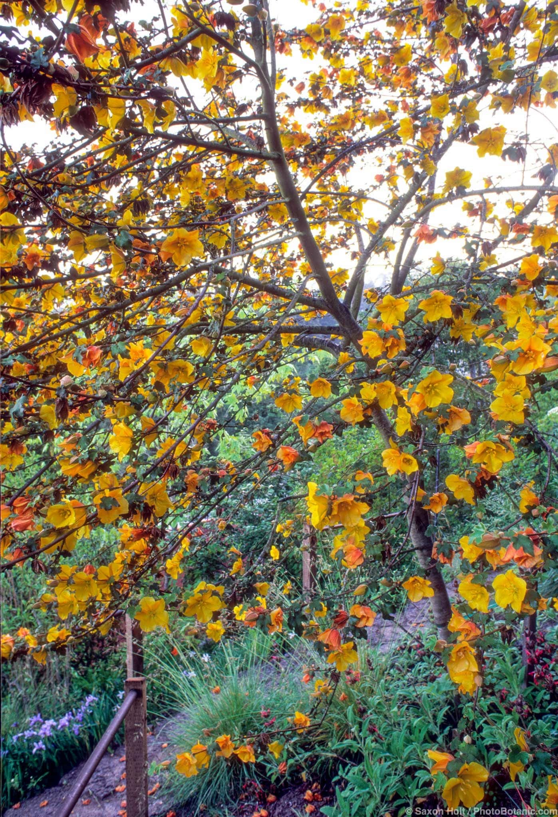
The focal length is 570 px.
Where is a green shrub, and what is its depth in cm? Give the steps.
Pixel: (228, 708)
Edges: (192, 811), (258, 632)
Size in the image = √((258 - 192)² + (811 - 632)²) = 191 px
Physical size ≈ 75.0 cm
Distance = focal length · physical size / size in the image = 570 · 75.0 / 191 = 223.8 cm
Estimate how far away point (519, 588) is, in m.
1.00
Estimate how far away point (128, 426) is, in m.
1.12
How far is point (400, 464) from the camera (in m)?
1.18
